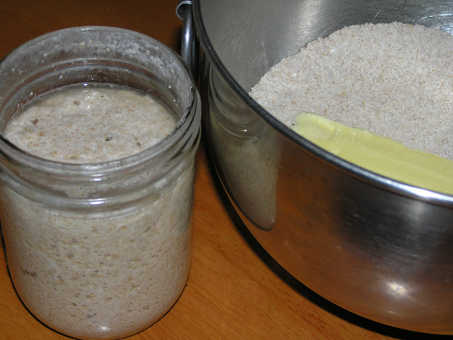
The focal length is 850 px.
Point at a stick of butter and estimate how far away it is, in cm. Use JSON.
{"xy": [376, 153], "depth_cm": 42.7}
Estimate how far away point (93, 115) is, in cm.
40.1
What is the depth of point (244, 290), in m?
0.453
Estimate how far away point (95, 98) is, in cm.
41.2
